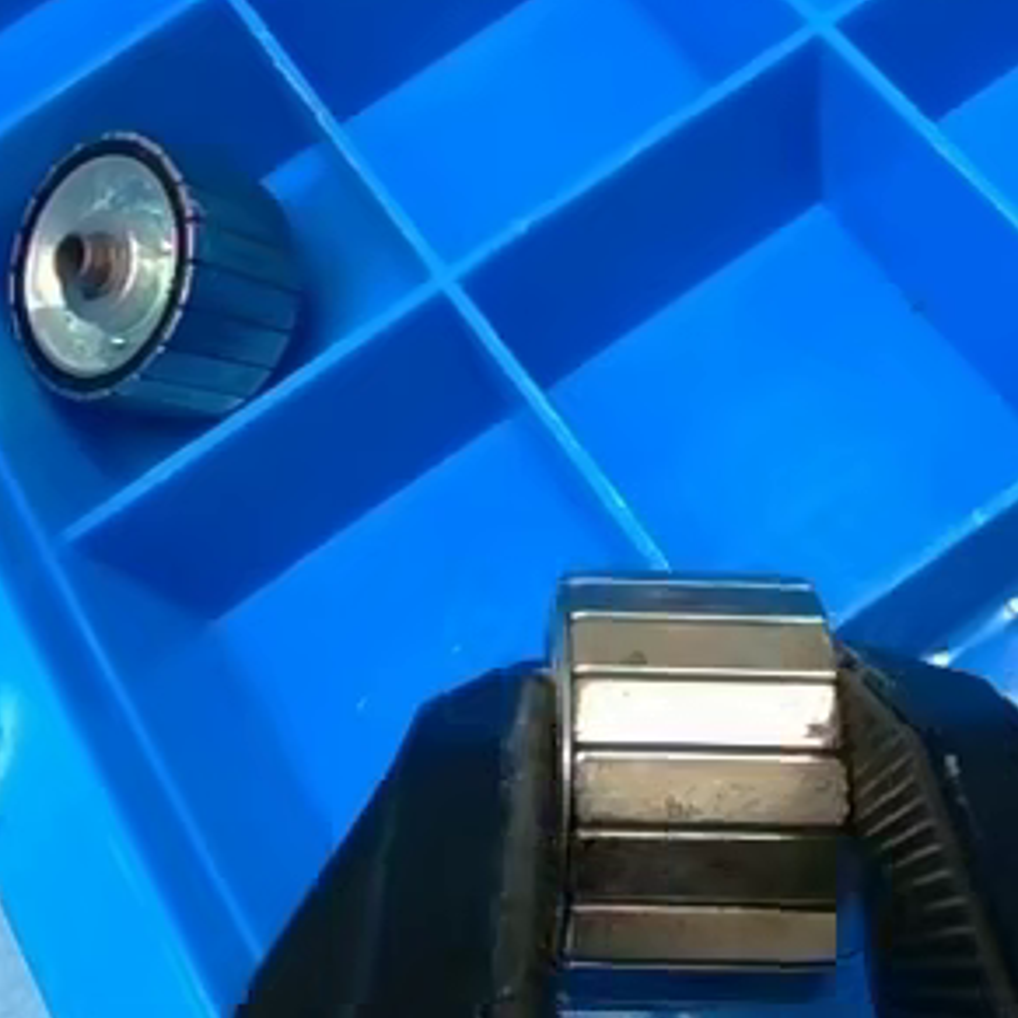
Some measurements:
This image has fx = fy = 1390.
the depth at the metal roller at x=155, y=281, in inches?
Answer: Around 6.3 in.
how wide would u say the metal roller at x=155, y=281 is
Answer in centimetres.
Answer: It's about 3.5 cm across.
